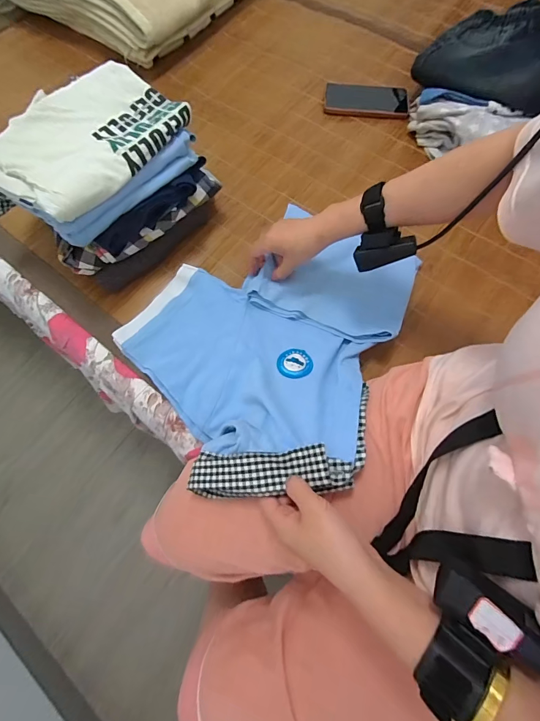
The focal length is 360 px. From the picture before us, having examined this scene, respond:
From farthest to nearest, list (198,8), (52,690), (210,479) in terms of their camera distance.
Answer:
(52,690), (198,8), (210,479)

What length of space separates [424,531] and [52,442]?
3.002 ft

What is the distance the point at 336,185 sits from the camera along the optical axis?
62.0 centimetres

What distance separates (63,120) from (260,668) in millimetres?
711

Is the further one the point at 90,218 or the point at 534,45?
the point at 534,45

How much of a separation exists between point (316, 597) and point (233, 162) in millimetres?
677

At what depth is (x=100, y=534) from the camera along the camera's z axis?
90.0cm

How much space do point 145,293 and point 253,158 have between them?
329 mm

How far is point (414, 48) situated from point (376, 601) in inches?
38.75

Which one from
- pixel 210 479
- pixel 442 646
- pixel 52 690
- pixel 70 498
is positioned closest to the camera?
pixel 442 646

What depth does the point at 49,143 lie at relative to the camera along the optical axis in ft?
1.41

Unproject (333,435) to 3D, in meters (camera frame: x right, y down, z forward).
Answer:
(0.068, 0.079, 0.411)

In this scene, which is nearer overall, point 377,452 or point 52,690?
point 377,452

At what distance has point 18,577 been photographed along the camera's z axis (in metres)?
0.81

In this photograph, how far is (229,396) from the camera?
482mm

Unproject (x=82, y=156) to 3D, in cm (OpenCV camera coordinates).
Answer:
(-23.9, -26.0, 41.5)

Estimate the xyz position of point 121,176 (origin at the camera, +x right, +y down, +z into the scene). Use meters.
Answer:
(-0.190, -0.235, 0.422)

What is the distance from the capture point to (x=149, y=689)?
826mm

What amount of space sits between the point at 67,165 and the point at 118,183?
0.215 ft

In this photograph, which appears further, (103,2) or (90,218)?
(103,2)

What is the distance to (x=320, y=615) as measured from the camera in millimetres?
434

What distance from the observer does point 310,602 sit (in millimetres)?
448

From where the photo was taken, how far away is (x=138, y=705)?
80.5cm
